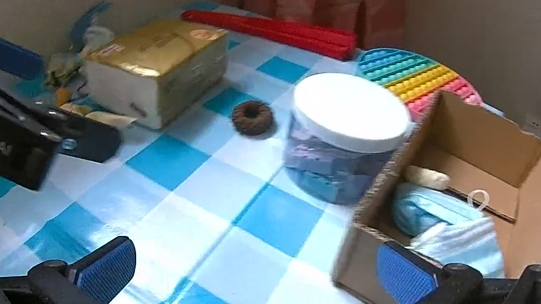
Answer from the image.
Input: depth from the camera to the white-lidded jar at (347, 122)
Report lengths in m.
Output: About 0.281 m.
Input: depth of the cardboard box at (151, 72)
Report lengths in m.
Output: About 0.322 m.
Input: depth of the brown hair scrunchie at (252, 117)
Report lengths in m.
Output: About 0.388 m.
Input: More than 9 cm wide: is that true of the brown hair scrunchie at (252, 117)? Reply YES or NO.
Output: NO.
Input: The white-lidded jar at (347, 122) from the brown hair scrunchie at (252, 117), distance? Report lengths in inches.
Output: About 5.2 in.
